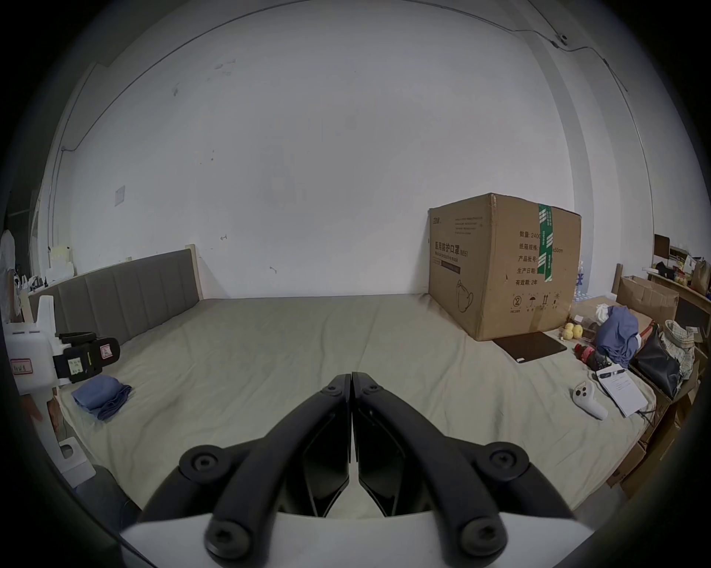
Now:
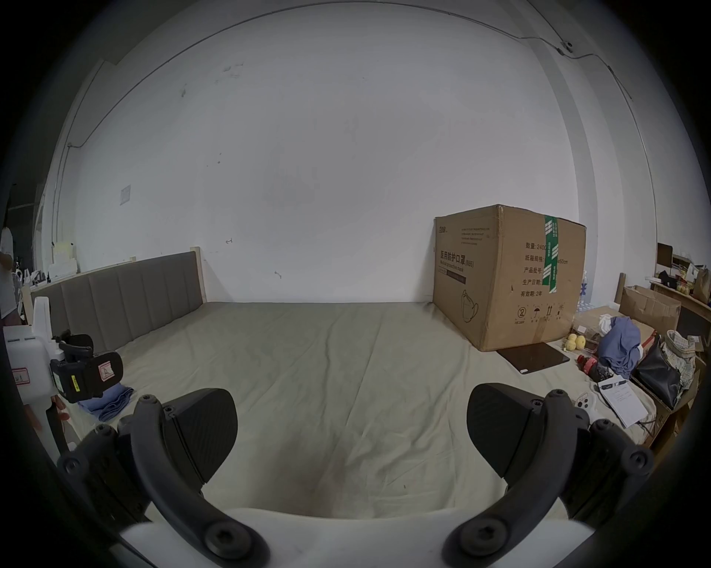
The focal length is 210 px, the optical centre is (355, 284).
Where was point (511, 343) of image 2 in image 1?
[507, 332]
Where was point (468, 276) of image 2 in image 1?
[462, 265]
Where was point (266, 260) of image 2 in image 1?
[260, 255]
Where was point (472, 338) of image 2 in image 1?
[468, 327]
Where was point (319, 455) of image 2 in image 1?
hidden
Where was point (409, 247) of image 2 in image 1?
[404, 239]
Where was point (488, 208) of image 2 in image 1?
[481, 197]
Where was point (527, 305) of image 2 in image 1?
[523, 294]
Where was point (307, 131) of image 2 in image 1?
[299, 125]
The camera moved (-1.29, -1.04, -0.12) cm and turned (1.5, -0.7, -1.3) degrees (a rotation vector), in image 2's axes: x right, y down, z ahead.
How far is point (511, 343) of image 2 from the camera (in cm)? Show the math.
In image 1: (507, 332)
Lens distortion: too large to triangulate
Estimated depth ≈ 61.9 cm
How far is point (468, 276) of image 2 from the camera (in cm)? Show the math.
In image 1: (462, 265)
Lens distortion: too large to triangulate
Estimated depth ≈ 75.9 cm
